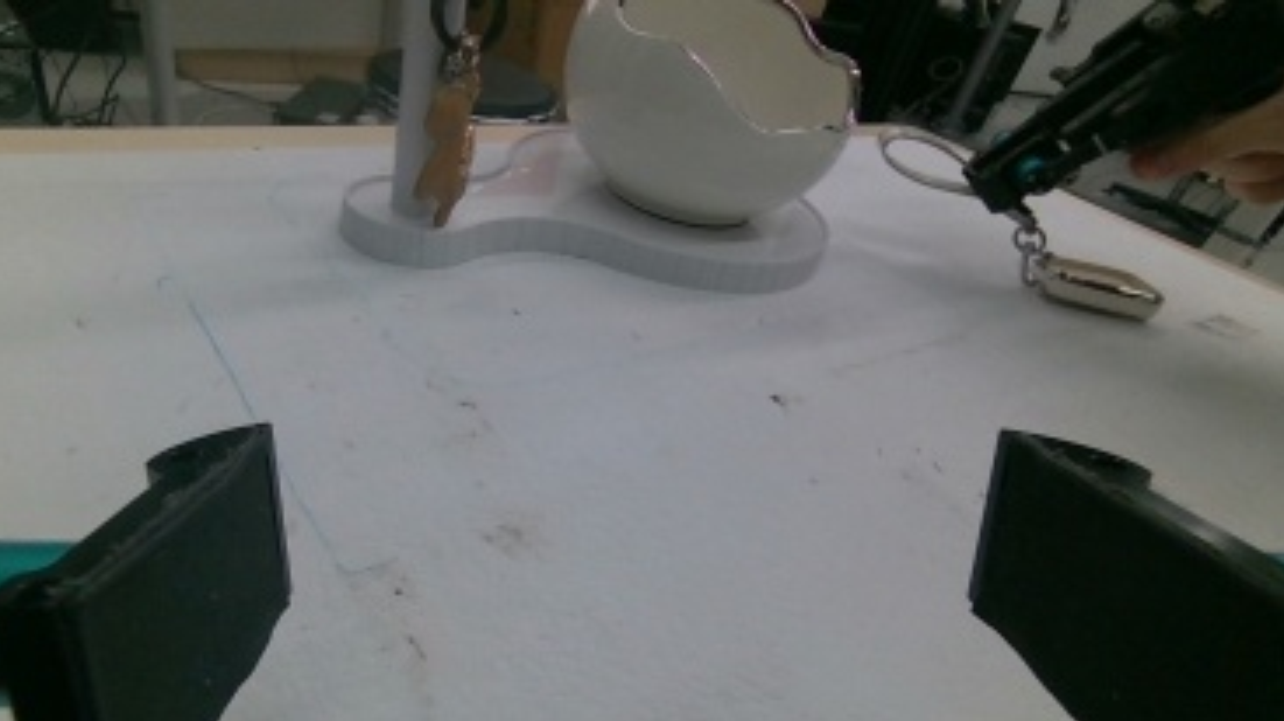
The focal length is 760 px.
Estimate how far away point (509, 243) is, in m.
0.323
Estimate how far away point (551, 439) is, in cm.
23.0
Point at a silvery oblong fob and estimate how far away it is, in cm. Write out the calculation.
Location: (1096, 288)
Endpoints: (1032, 271), (1158, 302)
Apparent size = sqrt((1158 - 1032)**2 + (302 - 271)**2) = 130 px
Physical size ~ 6.6 cm
Distance = focal length * physical size / apparent size = 760 * 6.6 / 130 = 38.6 cm
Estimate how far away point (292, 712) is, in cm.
14.8
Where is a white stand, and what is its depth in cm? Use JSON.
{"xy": [540, 204], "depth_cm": 33.5}
